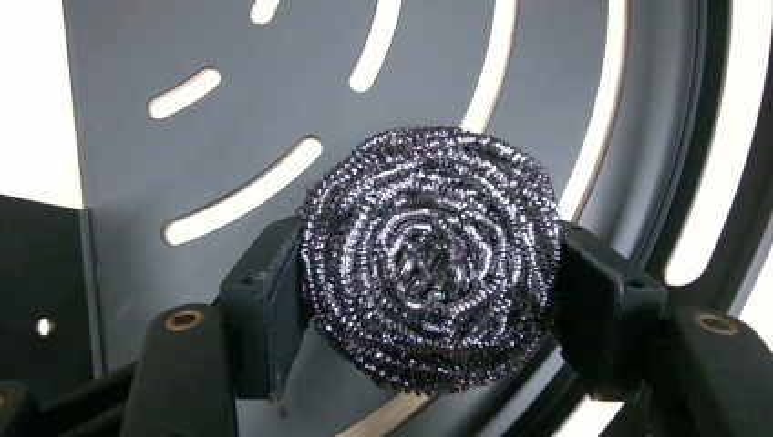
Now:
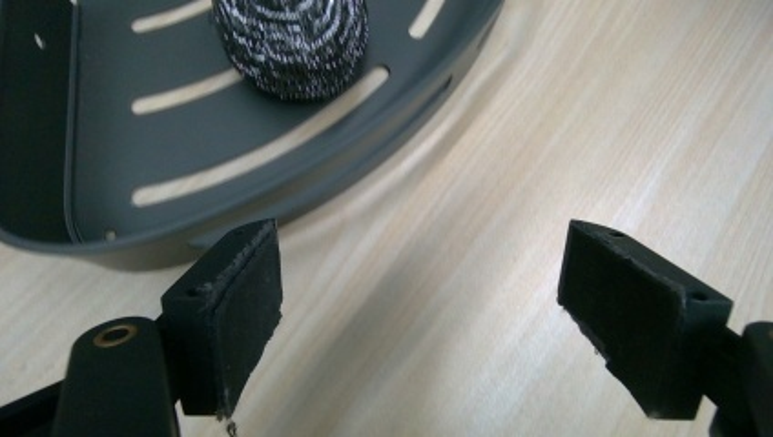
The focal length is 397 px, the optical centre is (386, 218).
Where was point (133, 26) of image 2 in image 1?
[167, 234]
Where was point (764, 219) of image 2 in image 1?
out of view
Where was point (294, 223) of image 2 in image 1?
out of view
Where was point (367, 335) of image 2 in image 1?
out of view
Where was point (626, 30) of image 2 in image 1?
out of view
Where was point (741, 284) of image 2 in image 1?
out of view
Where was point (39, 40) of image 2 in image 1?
[45, 322]
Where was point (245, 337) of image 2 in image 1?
on the gripper
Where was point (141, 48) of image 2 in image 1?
[181, 269]
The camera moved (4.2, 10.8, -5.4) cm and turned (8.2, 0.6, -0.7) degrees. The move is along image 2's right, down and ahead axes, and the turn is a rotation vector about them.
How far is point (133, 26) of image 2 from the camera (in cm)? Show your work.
Match in image 1: (167, 234)
Lens distortion: small
Without the rotation = (167, 234) rotated by (-8.2, -0.6, 0.7) degrees = (157, 289)
Disparity in y = 289 - 26 = 263 px
Pixels from centre = 289 - 218 = 71 px
Depth = (focal length × move down - pixels from centre × move ahead) / disparity = (397 × 10.8 - 71 × (-5.4)) / 263 = (4287.6 - (-383.4)) / 263 = 4671 / 263 = 17.8 cm
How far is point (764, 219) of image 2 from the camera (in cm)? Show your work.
Match in image 1: out of view, so can't triangulate
Depth by eye ≈ 17.3 cm
